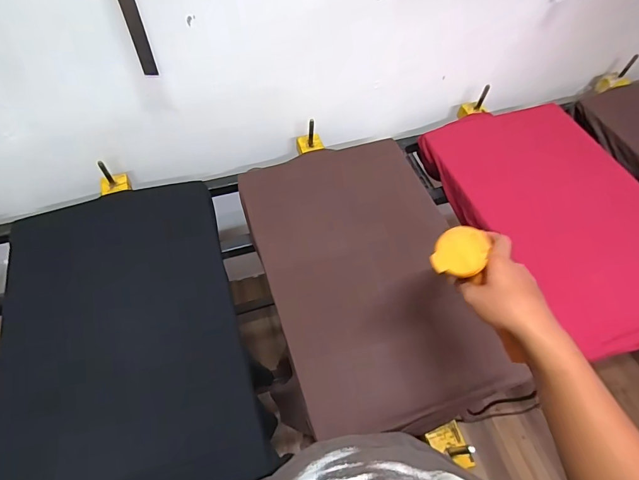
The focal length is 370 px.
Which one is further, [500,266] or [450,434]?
[450,434]

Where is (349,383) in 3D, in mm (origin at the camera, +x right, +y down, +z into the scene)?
(50, 253, 662)

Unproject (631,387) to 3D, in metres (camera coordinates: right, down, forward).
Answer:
(1.230, 0.585, 1.550)

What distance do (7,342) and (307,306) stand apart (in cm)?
52.4

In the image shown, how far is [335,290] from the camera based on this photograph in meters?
0.753

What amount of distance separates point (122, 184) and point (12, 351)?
1.404ft

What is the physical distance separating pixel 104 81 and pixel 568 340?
0.928 meters

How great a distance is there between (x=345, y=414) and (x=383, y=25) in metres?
0.804

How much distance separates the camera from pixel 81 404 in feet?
1.681

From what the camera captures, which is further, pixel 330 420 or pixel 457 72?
pixel 457 72

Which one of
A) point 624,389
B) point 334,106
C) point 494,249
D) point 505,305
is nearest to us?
point 505,305

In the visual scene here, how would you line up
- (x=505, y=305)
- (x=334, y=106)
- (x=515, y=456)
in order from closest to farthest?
(x=505, y=305)
(x=334, y=106)
(x=515, y=456)

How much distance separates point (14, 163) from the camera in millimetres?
867

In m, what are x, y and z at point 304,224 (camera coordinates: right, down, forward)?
(-0.035, -0.034, 0.828)

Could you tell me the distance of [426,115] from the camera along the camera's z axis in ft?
3.590

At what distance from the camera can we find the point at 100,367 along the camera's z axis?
0.549m

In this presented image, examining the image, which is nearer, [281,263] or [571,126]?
[281,263]

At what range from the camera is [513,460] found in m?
1.328

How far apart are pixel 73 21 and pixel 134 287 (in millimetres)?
511

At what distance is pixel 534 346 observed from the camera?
0.418 meters

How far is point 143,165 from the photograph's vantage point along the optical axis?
963 millimetres

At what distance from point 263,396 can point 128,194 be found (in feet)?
1.675

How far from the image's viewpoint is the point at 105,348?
562 mm
